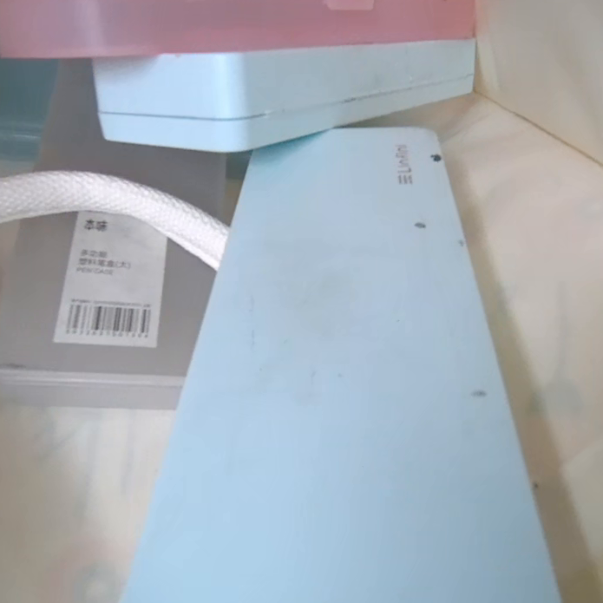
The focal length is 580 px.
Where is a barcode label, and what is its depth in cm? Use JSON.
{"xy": [102, 297], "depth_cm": 17.3}
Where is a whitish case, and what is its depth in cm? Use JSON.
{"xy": [284, 99], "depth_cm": 16.5}
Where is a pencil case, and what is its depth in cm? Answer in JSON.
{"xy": [329, 395], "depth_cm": 11.2}
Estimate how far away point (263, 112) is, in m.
0.160
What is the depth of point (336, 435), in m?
0.104
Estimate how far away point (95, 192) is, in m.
0.151
